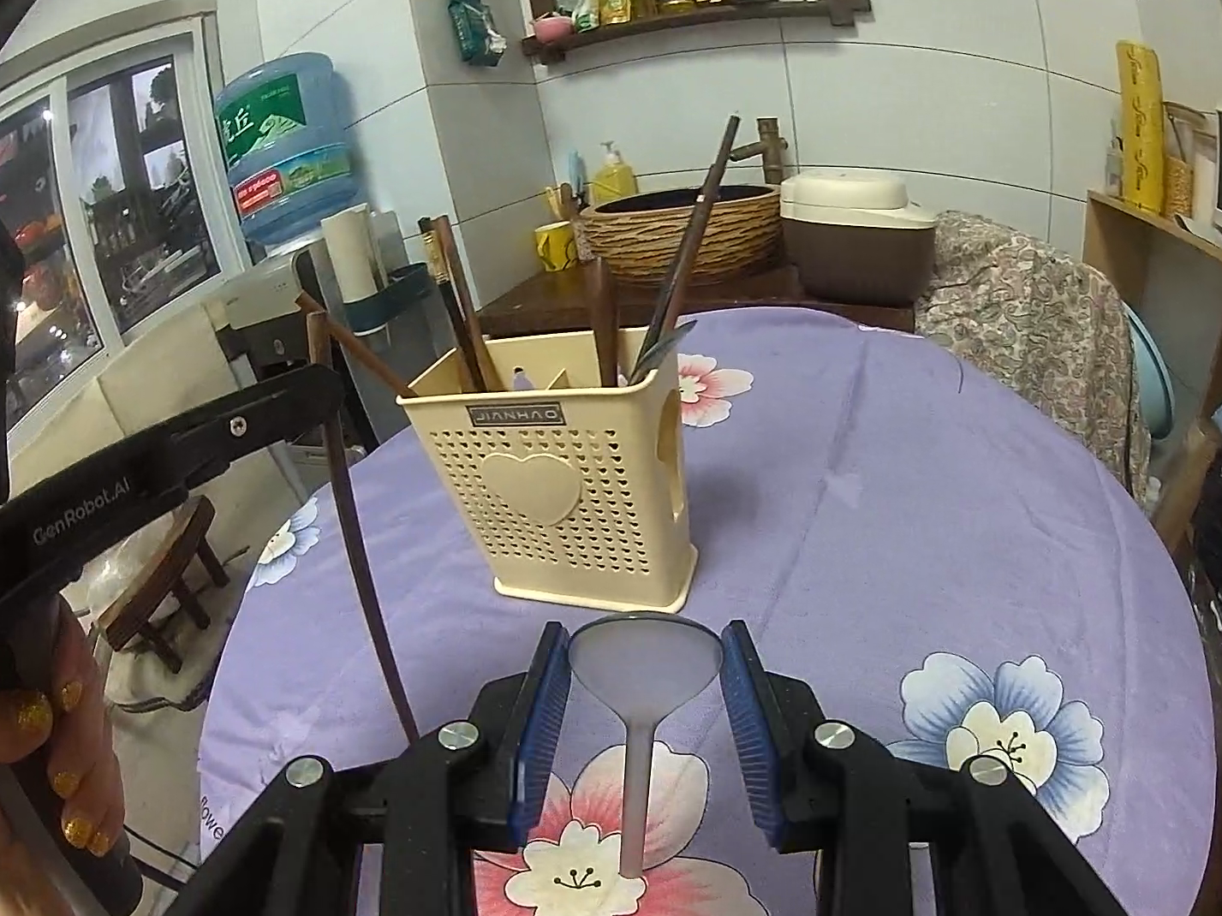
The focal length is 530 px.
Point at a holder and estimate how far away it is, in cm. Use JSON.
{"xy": [572, 499], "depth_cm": 26.8}
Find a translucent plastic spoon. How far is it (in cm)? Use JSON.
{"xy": [645, 679], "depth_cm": 11.7}
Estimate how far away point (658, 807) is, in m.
0.223
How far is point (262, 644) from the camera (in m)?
0.337
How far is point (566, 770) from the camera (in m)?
0.244
